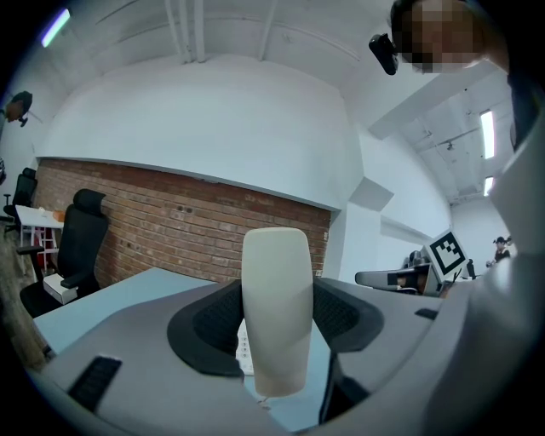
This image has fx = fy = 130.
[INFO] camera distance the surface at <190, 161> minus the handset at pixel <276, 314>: 60.8 cm
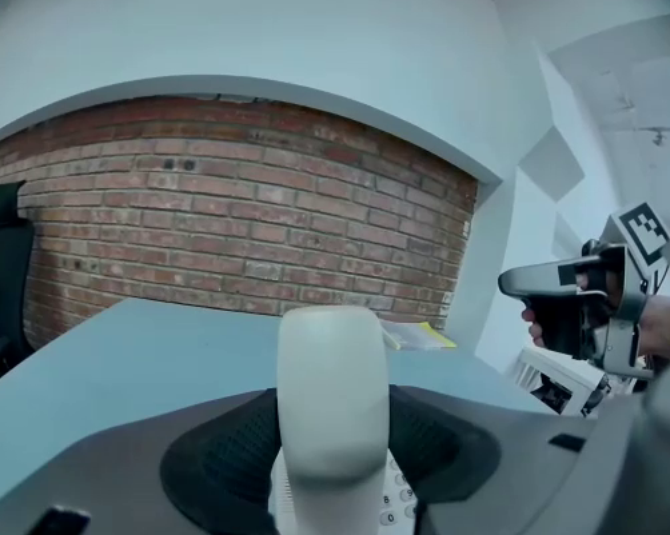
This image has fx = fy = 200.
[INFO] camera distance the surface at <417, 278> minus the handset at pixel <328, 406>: 67.9 cm
